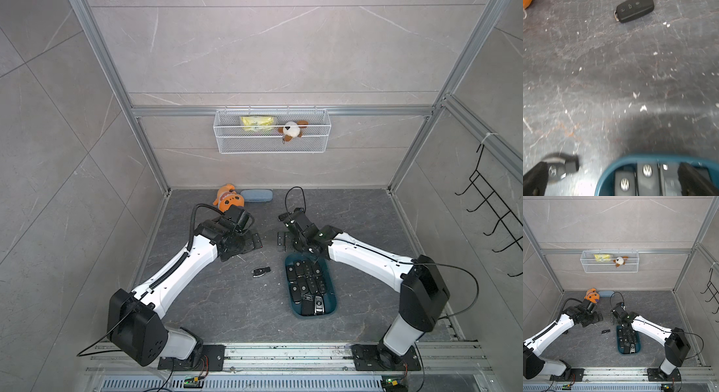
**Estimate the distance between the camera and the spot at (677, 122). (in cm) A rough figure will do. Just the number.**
22

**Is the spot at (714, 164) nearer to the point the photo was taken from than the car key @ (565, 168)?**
yes

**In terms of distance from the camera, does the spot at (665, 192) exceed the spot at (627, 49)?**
no

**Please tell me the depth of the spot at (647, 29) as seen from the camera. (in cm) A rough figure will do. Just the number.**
24

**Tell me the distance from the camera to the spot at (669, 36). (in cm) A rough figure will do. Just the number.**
23

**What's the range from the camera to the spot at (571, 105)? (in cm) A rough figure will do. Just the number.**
24

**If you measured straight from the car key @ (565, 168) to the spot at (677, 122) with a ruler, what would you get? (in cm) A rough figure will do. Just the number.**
19

